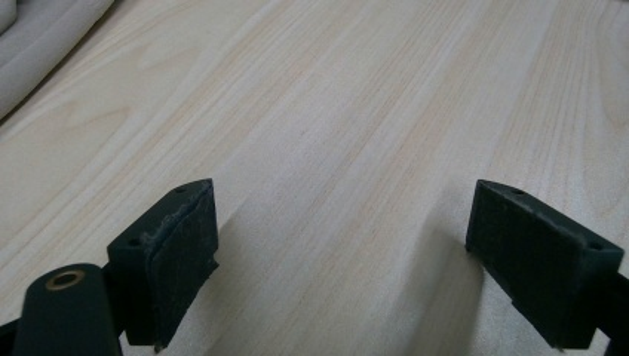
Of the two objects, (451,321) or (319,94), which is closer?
(451,321)

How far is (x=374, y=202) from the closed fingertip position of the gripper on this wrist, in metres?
0.01

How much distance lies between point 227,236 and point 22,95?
0.356ft

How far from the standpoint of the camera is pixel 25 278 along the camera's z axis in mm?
100

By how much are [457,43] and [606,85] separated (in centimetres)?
6.6

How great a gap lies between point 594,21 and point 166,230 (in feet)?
0.71

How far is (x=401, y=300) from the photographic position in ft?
0.32

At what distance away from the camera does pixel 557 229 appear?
0.06 meters

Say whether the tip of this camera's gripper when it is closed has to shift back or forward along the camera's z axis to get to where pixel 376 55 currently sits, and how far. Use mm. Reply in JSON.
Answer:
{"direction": "forward", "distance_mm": 35}

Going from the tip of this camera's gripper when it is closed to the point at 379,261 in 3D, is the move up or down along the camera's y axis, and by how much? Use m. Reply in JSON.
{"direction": "down", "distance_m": 0.021}

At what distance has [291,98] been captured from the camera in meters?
0.14

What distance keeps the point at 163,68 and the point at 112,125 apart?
0.03m

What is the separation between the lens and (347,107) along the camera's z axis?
5.25 inches

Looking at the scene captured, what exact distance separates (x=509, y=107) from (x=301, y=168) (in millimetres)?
92

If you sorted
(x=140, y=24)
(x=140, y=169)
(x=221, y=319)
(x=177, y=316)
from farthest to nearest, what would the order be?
(x=140, y=24), (x=140, y=169), (x=221, y=319), (x=177, y=316)

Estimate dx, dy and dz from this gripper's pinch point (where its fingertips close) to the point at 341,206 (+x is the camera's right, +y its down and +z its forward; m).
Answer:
(-0.001, 0.004, 0.000)

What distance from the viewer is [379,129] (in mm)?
128

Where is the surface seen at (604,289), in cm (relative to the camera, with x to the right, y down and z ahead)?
(5.5, 2.1, 6.1)

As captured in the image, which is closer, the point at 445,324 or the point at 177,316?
the point at 177,316

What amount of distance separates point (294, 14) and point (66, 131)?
0.376 ft

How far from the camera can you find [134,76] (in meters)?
0.14

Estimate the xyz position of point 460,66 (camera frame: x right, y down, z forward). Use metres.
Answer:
(0.067, -0.051, 0.145)

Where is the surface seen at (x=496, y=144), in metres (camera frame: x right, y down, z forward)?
(0.072, -0.013, 0.126)

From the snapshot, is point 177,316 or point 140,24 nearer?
point 177,316

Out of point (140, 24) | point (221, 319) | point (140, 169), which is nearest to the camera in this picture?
point (221, 319)

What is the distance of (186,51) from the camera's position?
0.15m

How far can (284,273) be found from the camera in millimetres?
102
